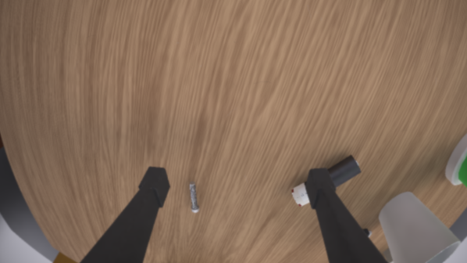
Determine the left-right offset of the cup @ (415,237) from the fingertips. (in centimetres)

The side-to-side move that centers the gripper on the cup @ (415,237) is 19.6 centimetres right.

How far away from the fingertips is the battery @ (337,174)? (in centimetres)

The separation between the fingertips and the battery @ (337,174) measures 11.5 centimetres.

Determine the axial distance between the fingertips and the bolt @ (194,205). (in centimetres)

For the fingertips to be even with the bolt @ (194,205), the arm must advance 6.2 centimetres.

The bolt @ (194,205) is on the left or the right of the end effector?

Relative to my fingers, the bolt @ (194,205) is on my left.

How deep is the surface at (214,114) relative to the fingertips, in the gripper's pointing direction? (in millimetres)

Counting only the direction the gripper points, the surface at (214,114) is ahead of the jaw tips by 73 millimetres.

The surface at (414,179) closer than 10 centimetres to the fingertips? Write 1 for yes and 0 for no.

0

